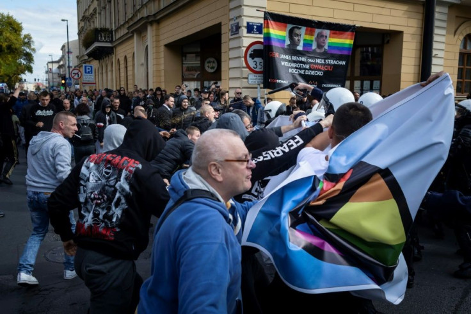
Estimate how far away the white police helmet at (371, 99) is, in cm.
464.1
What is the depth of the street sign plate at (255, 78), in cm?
1023.4
